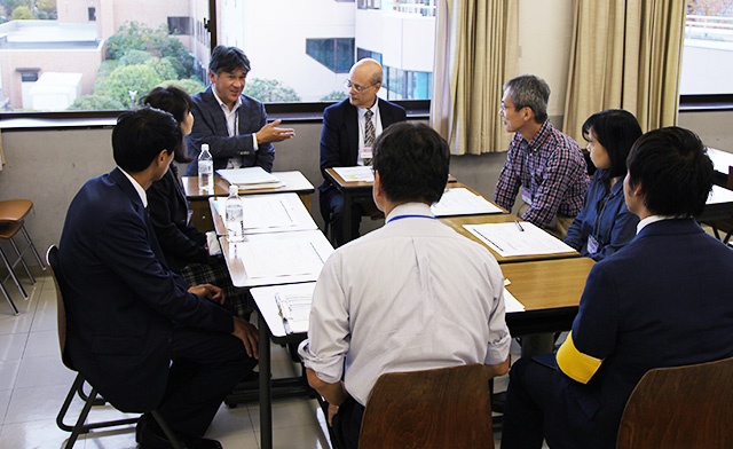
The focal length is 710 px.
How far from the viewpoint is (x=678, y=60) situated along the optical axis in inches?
203

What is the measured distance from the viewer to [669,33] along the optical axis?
5117mm

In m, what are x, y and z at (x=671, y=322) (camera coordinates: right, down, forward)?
(0.75, 0.24, 1.74)

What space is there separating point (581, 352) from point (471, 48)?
331 cm

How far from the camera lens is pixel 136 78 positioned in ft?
15.2

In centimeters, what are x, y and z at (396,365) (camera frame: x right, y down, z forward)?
(7, 33, 166)

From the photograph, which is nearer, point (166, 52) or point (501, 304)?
point (501, 304)

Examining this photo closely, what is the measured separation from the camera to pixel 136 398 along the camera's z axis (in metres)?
2.35

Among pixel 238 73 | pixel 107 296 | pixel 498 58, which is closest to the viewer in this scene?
pixel 107 296

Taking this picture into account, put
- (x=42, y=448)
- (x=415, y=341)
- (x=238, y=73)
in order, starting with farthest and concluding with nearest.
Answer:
(x=238, y=73) > (x=42, y=448) > (x=415, y=341)

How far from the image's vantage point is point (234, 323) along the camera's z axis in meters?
2.55

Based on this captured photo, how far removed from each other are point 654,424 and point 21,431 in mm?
2334

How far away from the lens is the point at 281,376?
329 cm

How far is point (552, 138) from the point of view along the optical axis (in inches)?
143

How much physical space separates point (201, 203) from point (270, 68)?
5.45ft

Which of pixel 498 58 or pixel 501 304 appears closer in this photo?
pixel 501 304

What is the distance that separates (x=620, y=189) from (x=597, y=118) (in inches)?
13.2

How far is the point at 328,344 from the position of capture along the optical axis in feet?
5.59

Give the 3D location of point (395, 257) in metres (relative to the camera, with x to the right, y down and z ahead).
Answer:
(0.07, 0.08, 1.65)

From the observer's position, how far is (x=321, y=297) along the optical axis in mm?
1691

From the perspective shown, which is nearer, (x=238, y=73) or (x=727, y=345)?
(x=727, y=345)

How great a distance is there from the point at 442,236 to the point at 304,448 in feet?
4.60

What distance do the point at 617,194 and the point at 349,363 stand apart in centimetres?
154
